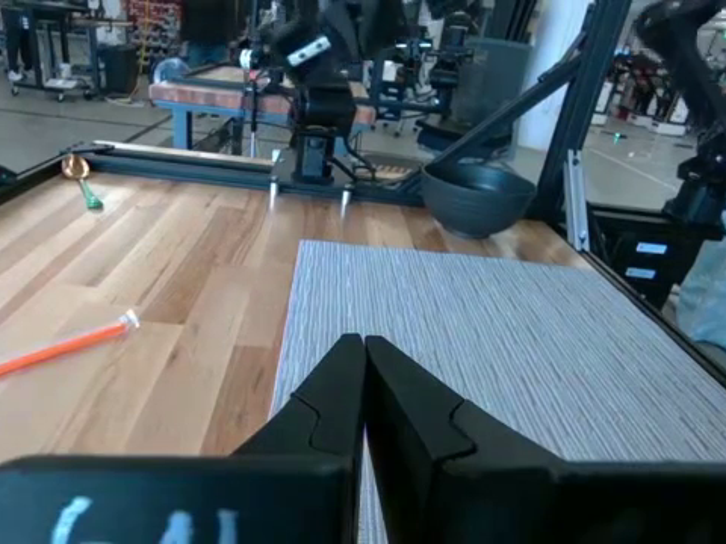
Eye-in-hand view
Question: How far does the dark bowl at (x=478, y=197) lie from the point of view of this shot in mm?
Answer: approx. 606 mm

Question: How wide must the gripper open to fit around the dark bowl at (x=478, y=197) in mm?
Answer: approx. 131 mm

